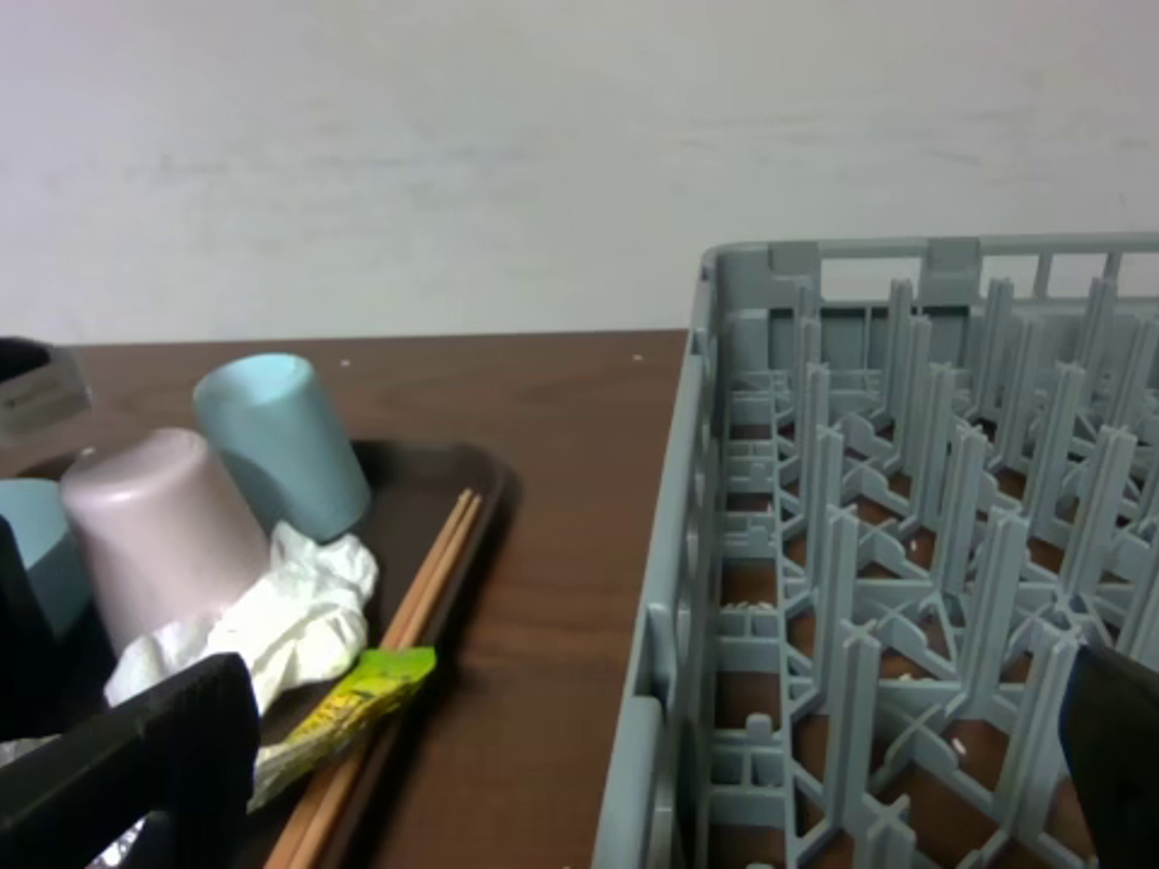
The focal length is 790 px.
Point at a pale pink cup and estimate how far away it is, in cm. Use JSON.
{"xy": [175, 546], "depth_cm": 31.1}
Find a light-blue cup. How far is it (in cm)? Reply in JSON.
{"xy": [271, 426], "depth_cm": 37.0}
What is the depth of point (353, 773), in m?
0.27
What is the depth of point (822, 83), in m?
0.52
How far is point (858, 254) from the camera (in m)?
0.47
